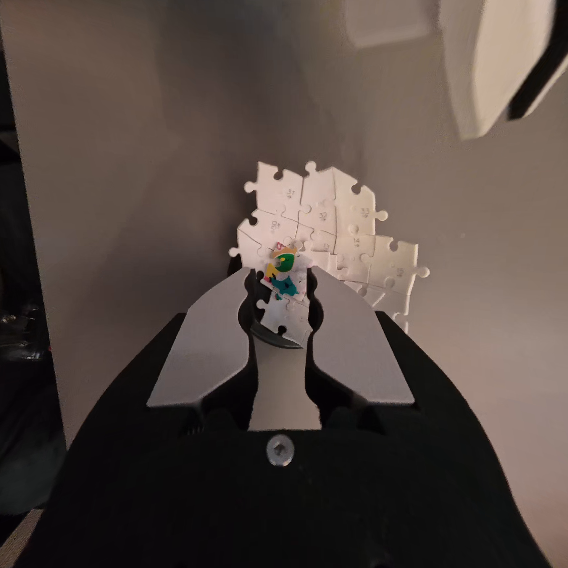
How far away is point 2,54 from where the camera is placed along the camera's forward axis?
255mm

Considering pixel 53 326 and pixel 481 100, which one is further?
pixel 53 326

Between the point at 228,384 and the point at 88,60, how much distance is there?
231mm

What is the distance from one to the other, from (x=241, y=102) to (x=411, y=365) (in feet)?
0.627

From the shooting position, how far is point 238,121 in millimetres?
166

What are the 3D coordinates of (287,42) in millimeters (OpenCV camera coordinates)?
(3, -173, 170)

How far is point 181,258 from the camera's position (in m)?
0.160

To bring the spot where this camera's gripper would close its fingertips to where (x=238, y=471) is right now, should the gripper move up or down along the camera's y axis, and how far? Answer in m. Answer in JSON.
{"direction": "down", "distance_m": 0.044}

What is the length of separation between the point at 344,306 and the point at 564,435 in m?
0.223

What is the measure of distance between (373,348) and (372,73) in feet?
0.666

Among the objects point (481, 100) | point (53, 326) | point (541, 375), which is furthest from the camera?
point (541, 375)

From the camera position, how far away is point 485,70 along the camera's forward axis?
0.218ft

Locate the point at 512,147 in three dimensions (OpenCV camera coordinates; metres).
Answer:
(0.174, -0.104, 0.181)

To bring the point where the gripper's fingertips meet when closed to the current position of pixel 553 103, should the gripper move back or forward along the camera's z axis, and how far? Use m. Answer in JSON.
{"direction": "forward", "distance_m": 0.040}

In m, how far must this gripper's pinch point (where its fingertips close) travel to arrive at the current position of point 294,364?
0.066

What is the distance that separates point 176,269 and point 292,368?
10.3cm

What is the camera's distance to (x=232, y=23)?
6.61 inches

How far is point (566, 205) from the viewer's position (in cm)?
18.2

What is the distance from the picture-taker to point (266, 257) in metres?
0.146

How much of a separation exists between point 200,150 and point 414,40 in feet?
0.589

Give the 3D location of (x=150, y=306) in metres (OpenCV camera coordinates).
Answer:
(-0.088, 0.015, 0.157)

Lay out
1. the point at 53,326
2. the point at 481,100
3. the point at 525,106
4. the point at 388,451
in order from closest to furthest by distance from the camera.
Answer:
the point at 388,451 → the point at 481,100 → the point at 525,106 → the point at 53,326

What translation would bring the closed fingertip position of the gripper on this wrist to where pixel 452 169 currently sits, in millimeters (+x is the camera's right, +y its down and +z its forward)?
(126, -78, 32)

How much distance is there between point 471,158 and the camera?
178 mm

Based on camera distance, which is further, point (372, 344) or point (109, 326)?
point (109, 326)

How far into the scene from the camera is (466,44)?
6.4 centimetres

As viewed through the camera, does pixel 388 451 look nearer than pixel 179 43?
Yes
